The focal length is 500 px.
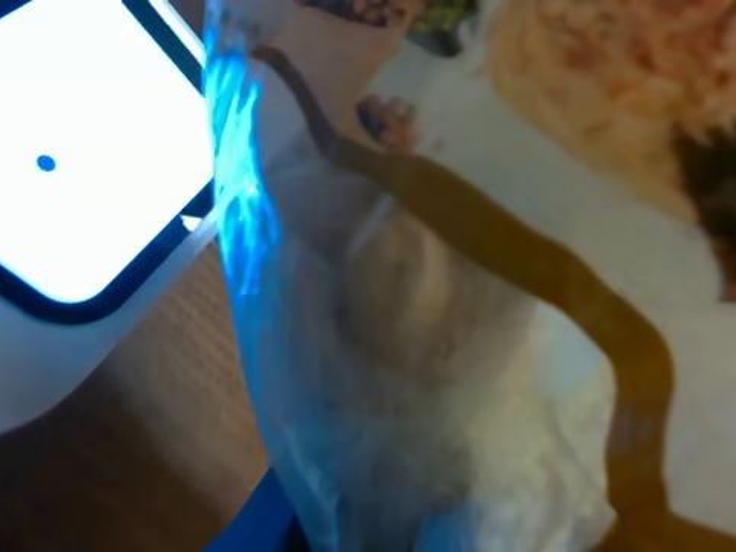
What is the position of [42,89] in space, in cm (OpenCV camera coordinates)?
(-8.0, -4.6, 13.0)

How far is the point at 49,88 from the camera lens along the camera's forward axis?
0.130 m

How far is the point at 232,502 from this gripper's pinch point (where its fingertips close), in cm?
16.5

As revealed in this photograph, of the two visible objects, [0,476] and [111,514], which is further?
[111,514]

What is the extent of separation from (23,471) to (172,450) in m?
0.052

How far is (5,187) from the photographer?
126 millimetres

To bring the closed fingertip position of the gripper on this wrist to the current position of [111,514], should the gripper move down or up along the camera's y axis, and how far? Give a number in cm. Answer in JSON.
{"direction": "down", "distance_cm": 5.3}

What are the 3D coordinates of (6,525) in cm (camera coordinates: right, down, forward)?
(-11.3, 7.9, 16.7)

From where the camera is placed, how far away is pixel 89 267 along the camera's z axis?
0.137 m

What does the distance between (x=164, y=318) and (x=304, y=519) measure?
0.181m

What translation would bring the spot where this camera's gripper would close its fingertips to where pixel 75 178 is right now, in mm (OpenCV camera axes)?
(-83, -60, 40)

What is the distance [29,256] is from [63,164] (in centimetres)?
2.5

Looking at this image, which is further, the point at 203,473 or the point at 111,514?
the point at 203,473

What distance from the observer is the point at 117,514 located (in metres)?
0.192

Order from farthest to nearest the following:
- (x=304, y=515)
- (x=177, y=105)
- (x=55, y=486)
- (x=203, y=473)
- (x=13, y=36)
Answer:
(x=203, y=473) > (x=55, y=486) > (x=177, y=105) > (x=13, y=36) > (x=304, y=515)

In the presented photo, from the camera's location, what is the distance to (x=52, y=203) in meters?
0.132

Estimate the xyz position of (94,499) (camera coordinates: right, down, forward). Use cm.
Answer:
(-9.8, 8.0, 18.7)

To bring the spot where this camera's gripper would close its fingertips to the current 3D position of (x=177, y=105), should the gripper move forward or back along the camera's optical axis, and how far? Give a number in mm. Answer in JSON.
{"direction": "forward", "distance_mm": 55}

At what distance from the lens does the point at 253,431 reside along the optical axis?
24.7 centimetres

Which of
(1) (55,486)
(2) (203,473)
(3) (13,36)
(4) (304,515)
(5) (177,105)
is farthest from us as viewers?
(2) (203,473)

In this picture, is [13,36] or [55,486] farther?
[55,486]

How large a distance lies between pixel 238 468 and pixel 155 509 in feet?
0.133

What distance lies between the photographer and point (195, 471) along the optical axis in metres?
0.219

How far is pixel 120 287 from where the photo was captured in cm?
14.2

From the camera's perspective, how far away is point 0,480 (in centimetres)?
16.8

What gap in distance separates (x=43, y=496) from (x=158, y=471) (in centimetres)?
4.0
